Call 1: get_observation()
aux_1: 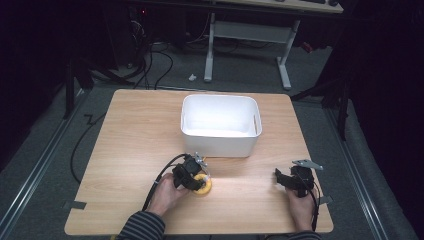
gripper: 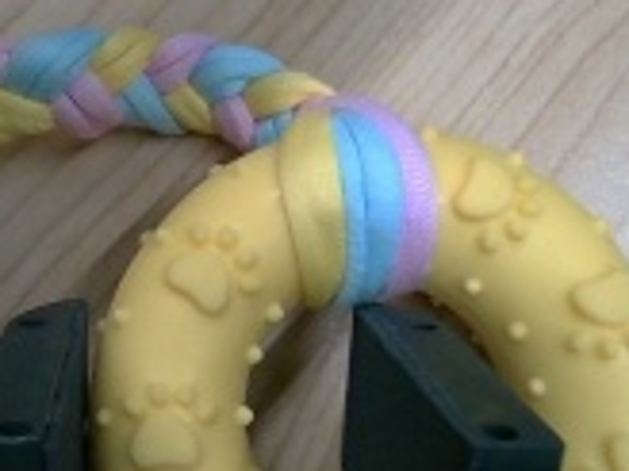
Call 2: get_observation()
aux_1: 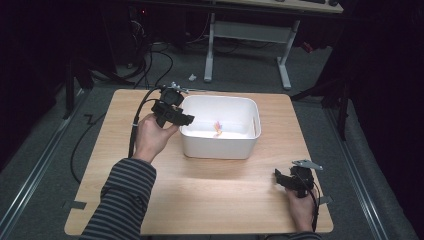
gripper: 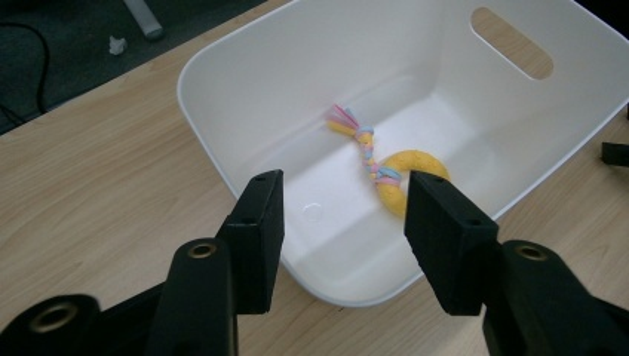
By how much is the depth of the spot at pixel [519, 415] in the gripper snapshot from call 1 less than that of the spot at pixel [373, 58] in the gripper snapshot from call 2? 24.6 centimetres
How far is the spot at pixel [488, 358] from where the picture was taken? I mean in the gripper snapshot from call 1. 9.6 centimetres
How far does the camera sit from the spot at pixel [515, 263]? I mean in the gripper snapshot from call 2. 6.4 centimetres
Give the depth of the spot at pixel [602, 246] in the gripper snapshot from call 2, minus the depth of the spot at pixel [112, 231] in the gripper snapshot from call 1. 19.0 centimetres
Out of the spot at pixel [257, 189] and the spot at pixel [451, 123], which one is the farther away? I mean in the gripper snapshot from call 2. the spot at pixel [451, 123]
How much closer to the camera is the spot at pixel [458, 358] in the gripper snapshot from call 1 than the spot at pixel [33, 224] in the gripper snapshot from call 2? 22.0 centimetres
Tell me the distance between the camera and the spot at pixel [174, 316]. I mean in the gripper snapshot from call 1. 8.2 centimetres
